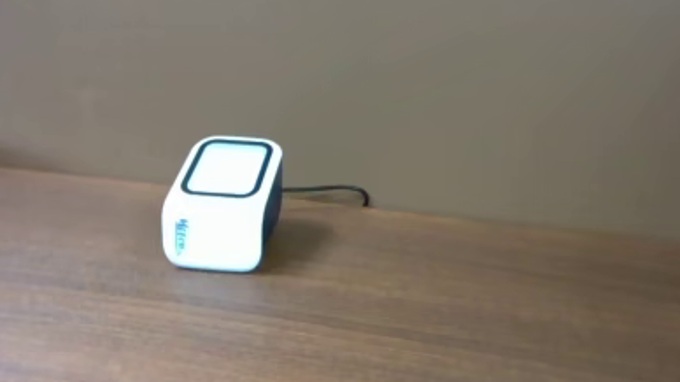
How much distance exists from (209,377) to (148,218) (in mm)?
278

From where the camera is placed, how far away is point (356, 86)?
60.7cm

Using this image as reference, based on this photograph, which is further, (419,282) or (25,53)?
(25,53)

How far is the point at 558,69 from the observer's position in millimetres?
552

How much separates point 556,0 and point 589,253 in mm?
251

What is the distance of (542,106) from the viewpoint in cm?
56.8

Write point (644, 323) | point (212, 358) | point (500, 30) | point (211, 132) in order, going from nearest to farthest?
point (212, 358), point (644, 323), point (500, 30), point (211, 132)

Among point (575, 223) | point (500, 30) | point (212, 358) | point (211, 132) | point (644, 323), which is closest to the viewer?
point (212, 358)

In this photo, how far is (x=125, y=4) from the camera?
63.3 centimetres

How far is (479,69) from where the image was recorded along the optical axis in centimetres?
57.0

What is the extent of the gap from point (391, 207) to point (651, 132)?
0.933ft

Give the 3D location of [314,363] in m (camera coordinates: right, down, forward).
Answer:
(-0.017, 0.123, 0.401)

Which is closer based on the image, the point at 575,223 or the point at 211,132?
the point at 575,223

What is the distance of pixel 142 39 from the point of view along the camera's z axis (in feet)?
2.115

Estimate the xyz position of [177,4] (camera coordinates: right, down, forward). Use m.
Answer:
(-0.168, -0.195, 0.619)

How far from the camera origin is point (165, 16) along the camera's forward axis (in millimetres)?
628

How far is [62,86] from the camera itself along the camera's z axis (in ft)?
2.272

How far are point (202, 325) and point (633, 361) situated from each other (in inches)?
12.92

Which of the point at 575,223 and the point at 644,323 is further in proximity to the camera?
the point at 575,223

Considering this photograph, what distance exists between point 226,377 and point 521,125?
15.03 inches

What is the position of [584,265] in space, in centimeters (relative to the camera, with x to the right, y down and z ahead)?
(24.0, 7.3, 53.8)

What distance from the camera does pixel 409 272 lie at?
0.521 m

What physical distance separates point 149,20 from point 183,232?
262 mm
